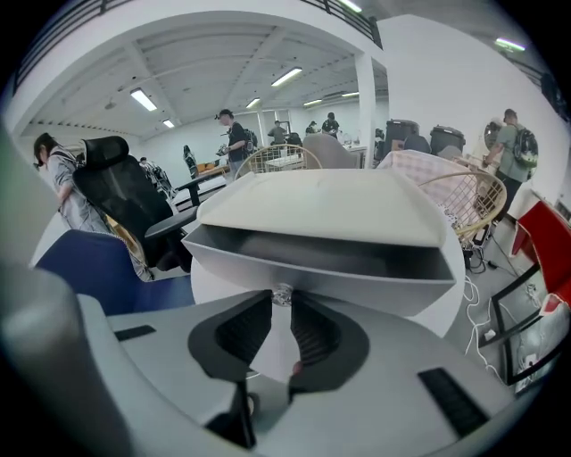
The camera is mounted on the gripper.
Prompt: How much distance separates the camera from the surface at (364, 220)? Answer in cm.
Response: It's roughly 10.3 centimeters from the lens.

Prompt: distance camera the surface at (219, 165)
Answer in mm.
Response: I'd estimate 5472 millimeters.

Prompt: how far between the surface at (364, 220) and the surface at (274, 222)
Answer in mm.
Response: Estimated: 77 millimeters.

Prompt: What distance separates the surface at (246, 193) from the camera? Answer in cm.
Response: It's roughly 16.5 centimeters from the lens.

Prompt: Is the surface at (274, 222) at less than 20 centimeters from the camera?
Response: yes

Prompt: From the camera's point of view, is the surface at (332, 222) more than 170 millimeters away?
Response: no

